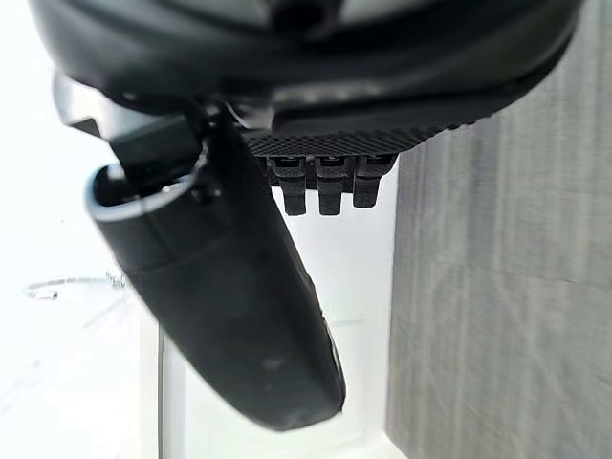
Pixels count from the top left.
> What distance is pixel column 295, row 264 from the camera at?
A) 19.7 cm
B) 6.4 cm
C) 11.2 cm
B)
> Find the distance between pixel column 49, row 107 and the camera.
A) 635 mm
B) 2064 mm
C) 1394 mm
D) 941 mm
D)
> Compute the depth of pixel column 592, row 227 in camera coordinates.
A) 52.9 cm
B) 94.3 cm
A)
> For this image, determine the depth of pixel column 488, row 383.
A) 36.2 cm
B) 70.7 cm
B)
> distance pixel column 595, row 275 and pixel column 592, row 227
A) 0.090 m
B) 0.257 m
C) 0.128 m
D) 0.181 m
A)
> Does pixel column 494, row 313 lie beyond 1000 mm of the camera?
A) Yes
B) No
B)
